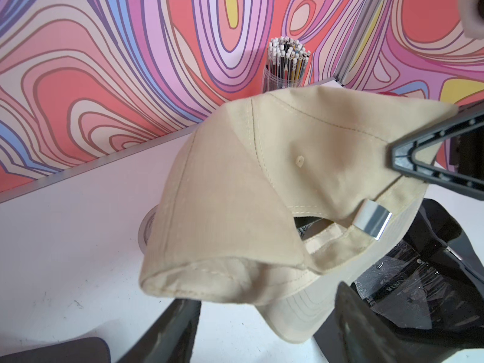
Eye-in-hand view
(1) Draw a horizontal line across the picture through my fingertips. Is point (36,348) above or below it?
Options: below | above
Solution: below
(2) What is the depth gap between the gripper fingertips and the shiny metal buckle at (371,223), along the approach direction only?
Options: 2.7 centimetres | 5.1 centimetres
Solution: 5.1 centimetres
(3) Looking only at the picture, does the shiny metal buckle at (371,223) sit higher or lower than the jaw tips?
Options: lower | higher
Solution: higher
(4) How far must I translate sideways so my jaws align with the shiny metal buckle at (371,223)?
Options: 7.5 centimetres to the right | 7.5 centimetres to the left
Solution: 7.5 centimetres to the right
